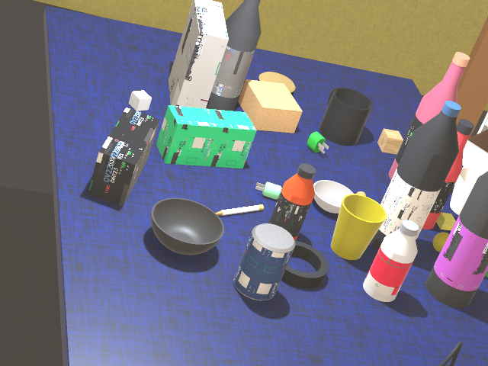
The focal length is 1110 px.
Of the spot at (174, 207) and the box located at (270, 106), the one in front from the camera's view is the spot at (174, 207).
Along the camera's viewing axis, the spot at (139, 104) is two hundred twenty-two centimetres out.
Relative to the camera, the block located at (390, 141) sits at a depth of two hundred thirty-nine centimetres.
